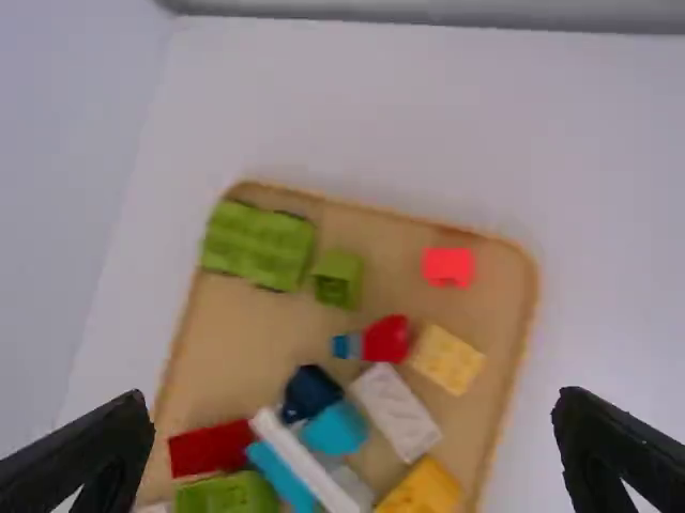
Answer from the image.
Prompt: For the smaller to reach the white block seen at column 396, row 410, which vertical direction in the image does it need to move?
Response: Down

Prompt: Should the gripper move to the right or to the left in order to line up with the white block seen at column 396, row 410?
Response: Right

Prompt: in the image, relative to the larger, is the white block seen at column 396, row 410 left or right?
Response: Right

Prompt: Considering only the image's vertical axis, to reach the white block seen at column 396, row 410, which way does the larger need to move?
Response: Down

